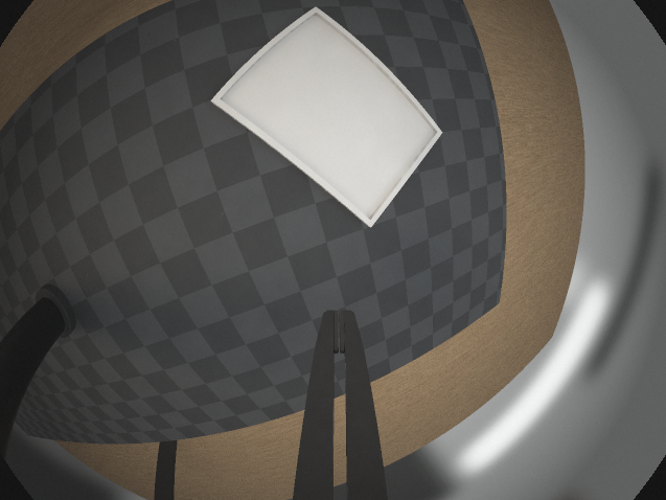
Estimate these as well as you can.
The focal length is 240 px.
Input: Can you tell me whether the spot at pixel (439, 189) or the tray @ (333, 113) is closer to the camera?
Output: the tray @ (333, 113)
Input: If you measured from the camera, would the spot at pixel (388, 247) or the spot at pixel (270, 265) be closer?
Output: the spot at pixel (270, 265)
Input: As seen in the photo, which lies farther from the camera: the spot at pixel (437, 305) or the spot at pixel (119, 88)?
Output: the spot at pixel (437, 305)
Input: Of the spot at pixel (159, 180) and the spot at pixel (481, 24), which lies nearer to the camera?
Output: the spot at pixel (159, 180)
Input: Straight-line distance, the tray @ (333, 113) to the spot at pixel (439, 189) (cm)? Roughly is fine.
Output: 20 centimeters
